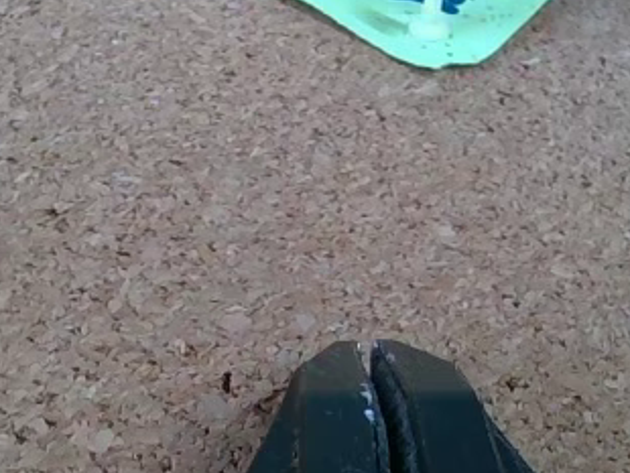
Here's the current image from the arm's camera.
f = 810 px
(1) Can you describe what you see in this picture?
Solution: Dark gripper fingers point across a speckled brown cork surface towards a piece of light green material at the top edge, which has blue markings and a small whitish object on it.
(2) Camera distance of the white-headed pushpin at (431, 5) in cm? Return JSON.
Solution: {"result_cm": 17.0}
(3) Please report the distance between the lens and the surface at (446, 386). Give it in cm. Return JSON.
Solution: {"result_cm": 8.5}
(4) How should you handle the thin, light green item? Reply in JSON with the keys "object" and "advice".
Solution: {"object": "thin light green item", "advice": "Don't tug on it while the whitish piece may be holding it down; free it first, then grip an edge gently so it doesn't tear or crease."}
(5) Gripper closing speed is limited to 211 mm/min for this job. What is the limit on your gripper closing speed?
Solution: The gripper closing speed is limited to 211 mm/min.
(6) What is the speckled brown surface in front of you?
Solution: It looks like a cork board.
